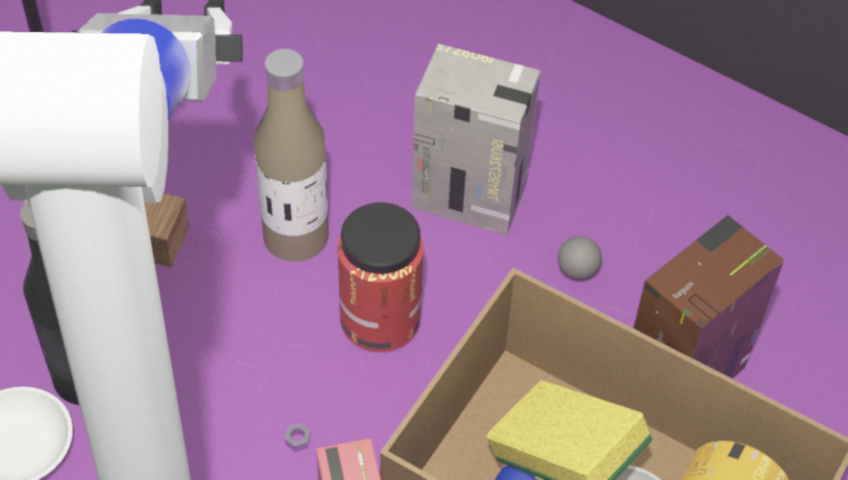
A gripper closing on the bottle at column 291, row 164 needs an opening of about 6cm.
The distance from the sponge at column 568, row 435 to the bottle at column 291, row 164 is 32cm.
